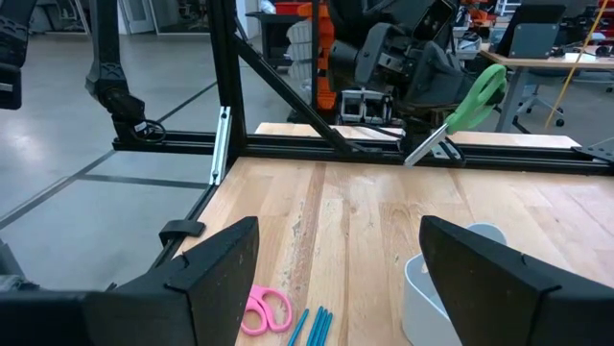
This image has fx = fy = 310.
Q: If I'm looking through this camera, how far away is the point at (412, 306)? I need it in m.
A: 0.282 m.
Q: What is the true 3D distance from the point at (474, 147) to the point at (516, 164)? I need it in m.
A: 0.082 m.
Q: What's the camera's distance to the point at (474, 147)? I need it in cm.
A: 63.2 cm.
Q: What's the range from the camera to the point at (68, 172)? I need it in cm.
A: 231.5 cm.
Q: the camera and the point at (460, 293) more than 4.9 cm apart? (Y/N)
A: Y.
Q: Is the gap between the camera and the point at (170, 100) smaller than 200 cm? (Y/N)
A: N.
